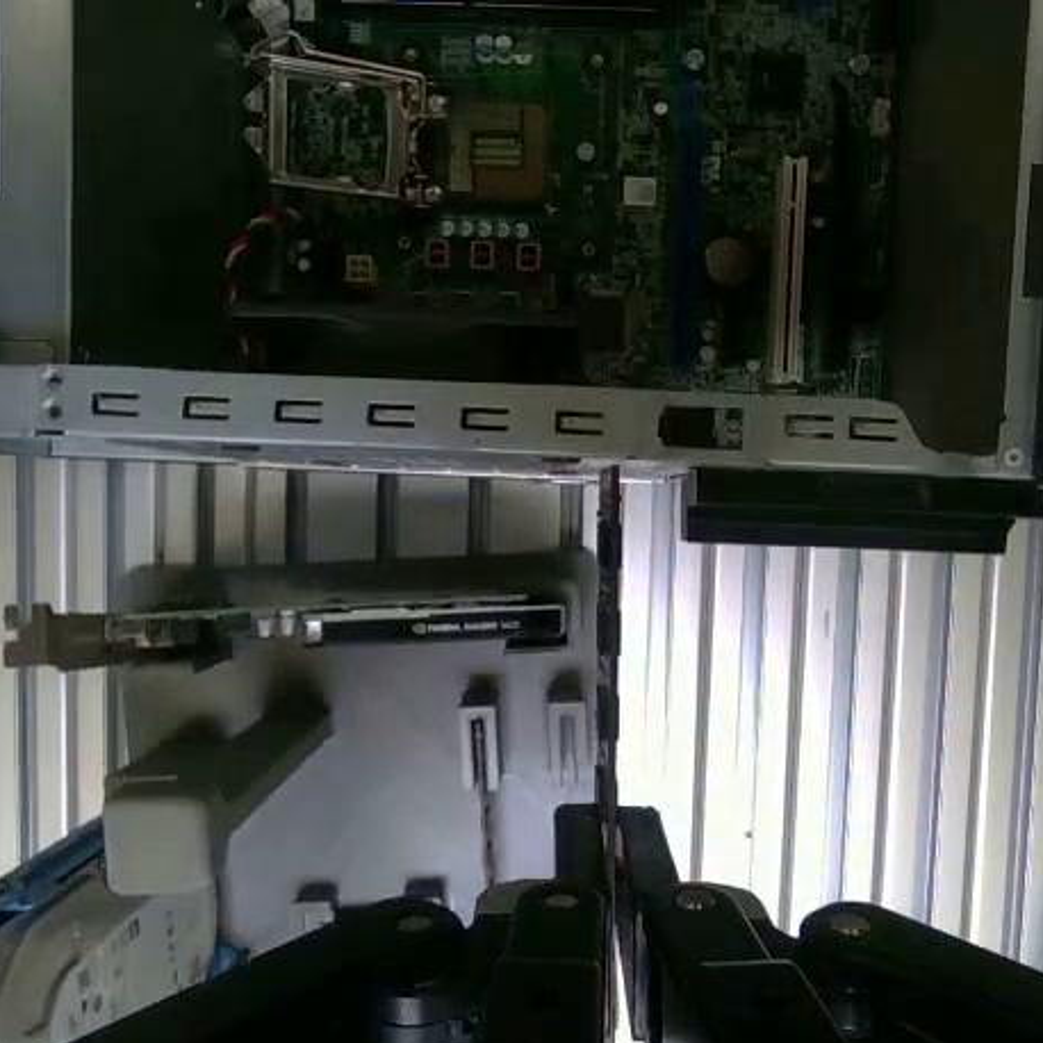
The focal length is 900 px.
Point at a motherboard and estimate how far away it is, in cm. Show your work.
Location: (629, 192)
Edge pixels: (265, 178), (889, 198)
Size in the image = √((889 - 265)² + (198 - 178)²) = 624 px
Physical size ≈ 24.5 cm
Distance from the camera = focal length × physical size / size in the image = 900 × 24.5 / 624 = 35.3 cm
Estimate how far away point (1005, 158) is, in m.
0.223
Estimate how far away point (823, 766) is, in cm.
38.6
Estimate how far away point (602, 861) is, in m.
0.136
